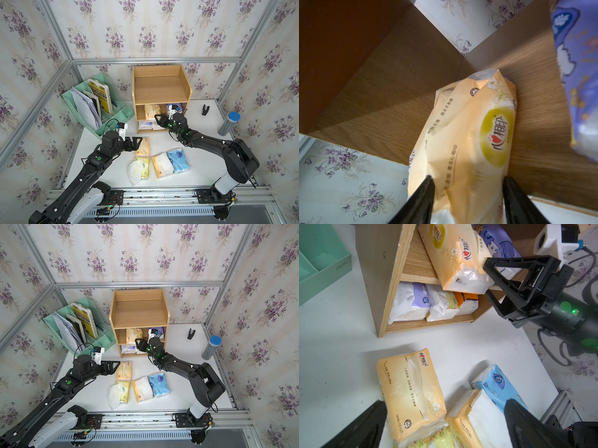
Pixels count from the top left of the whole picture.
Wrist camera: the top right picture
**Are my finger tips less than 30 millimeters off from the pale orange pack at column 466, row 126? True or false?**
false

